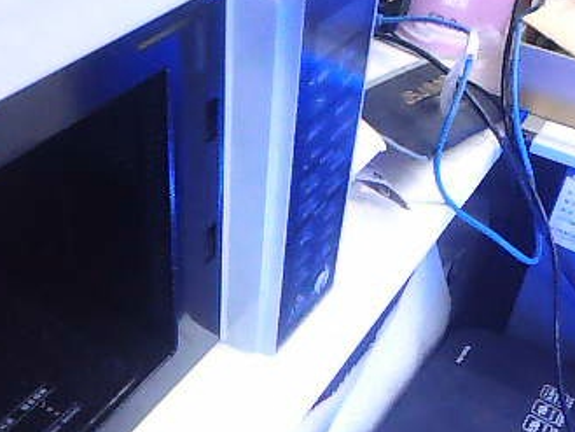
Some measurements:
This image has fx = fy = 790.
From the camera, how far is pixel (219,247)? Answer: 46.2 cm
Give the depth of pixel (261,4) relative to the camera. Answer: 35.3 cm
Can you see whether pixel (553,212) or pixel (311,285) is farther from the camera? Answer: pixel (553,212)
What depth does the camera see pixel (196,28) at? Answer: 34.7 cm
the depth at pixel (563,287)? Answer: 83.6 cm
